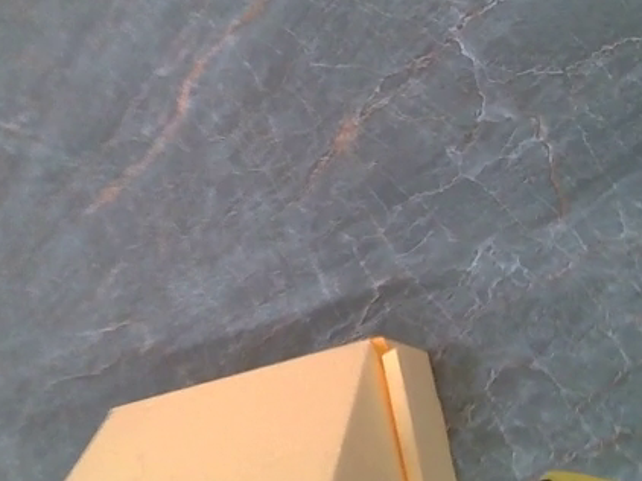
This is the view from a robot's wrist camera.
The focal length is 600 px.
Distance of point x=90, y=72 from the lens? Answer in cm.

39.1 centimeters.

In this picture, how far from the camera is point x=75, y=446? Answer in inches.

13.4 inches.

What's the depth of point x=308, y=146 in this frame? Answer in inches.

11.4 inches.

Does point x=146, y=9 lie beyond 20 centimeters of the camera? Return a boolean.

True

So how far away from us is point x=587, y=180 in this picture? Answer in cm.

22.6 centimeters.

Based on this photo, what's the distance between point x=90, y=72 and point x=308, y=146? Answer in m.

0.191 meters.

